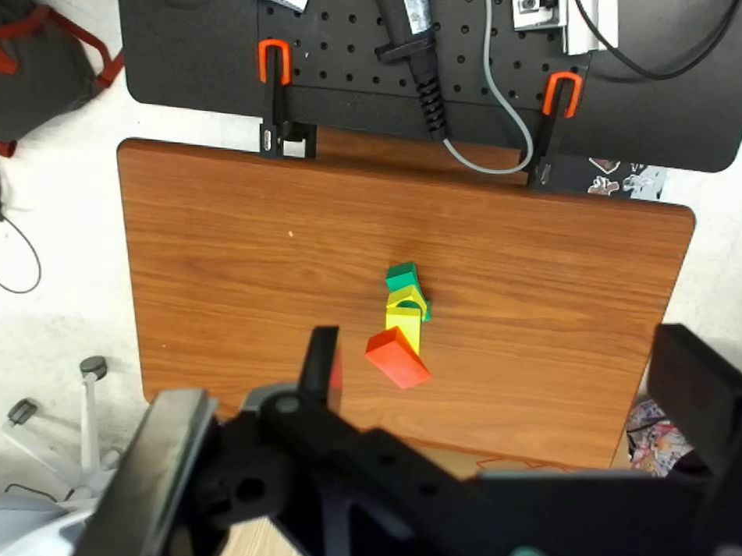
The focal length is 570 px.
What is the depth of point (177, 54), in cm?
55.4
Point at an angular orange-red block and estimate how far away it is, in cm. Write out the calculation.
Location: (392, 355)
Opposite edges: (377, 335), (413, 386)
Size in pixels = √((413 - 377)² + (386 - 335)²) = 62 px
Physical size ≈ 5.6 cm
Distance from the camera = focal length · physical size / size in pixels = 570 · 5.6 / 62 = 51.5 cm
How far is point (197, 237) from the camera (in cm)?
63.7
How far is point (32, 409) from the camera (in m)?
1.86
